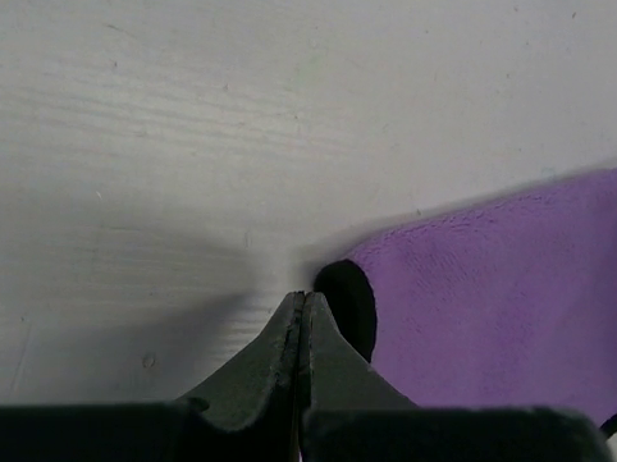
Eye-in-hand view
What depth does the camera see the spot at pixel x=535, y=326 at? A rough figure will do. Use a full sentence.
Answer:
From where the picture was taken, the spot at pixel x=535, y=326 is about 23 centimeters away.
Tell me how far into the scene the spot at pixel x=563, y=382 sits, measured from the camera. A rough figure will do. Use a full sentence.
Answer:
Measured from the camera, the spot at pixel x=563, y=382 is 25 centimeters away.
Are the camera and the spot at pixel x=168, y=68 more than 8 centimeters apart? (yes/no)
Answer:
yes
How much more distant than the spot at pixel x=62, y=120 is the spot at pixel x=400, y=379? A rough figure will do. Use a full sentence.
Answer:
Along the viewing axis, the spot at pixel x=400, y=379 lies beyond the spot at pixel x=62, y=120 by 6 centimeters.
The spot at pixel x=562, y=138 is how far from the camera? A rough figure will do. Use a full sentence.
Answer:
The image puts the spot at pixel x=562, y=138 at a depth of 24 centimeters.
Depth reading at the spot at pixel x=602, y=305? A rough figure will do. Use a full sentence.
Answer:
The camera sees the spot at pixel x=602, y=305 at a depth of 26 centimeters.
